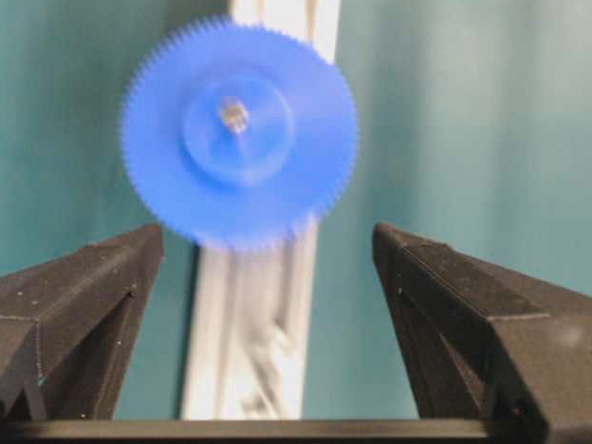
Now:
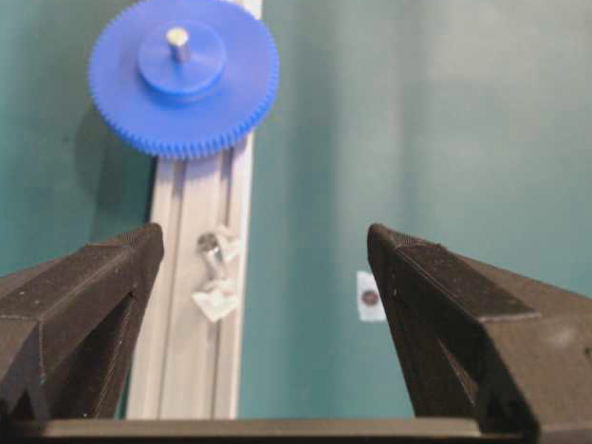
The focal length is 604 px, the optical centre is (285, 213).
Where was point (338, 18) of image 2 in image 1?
[432, 26]
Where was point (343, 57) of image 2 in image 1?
[436, 83]
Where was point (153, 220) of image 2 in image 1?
[200, 316]
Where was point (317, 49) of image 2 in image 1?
[402, 71]
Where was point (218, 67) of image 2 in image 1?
[283, 143]
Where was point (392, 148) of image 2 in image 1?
[487, 213]
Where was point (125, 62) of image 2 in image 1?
[163, 123]
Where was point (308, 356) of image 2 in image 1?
out of view
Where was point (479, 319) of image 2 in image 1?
on the gripper
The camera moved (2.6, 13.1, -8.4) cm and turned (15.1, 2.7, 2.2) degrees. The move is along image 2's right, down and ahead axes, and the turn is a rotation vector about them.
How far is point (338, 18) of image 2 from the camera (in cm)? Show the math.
In image 1: (432, 26)
Lens distortion: small
Corrected for the turn = (432, 26) rotated by (-15.1, -2.7, -2.2) degrees = (392, 187)
Parallax in y = 187 - 18 = 169 px
Pixels from centre = 187 - 213 = -26 px
Depth = (focal length * move down - pixels from centre * move ahead) / parallax = (604 * 13.1 - (-26) * (-8.4)) / 169 = (7912.4 - 218.4) / 169 = 7694 / 169 = 45.5 cm
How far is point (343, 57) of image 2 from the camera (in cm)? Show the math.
In image 1: (436, 83)
Lens distortion: small
Corrected for the turn = (436, 83) rotated by (-15.1, -2.7, -2.2) degrees = (401, 240)
Parallax in y = 240 - 57 = 183 px
Pixels from centre = 240 - 213 = 27 px
Depth = (focal length * move down - pixels from centre * move ahead) / parallax = (604 * 13.1 - 27 * (-8.4)) / 183 = (7912.4 - (-226.8)) / 183 = 8139.2 / 183 = 44.5 cm
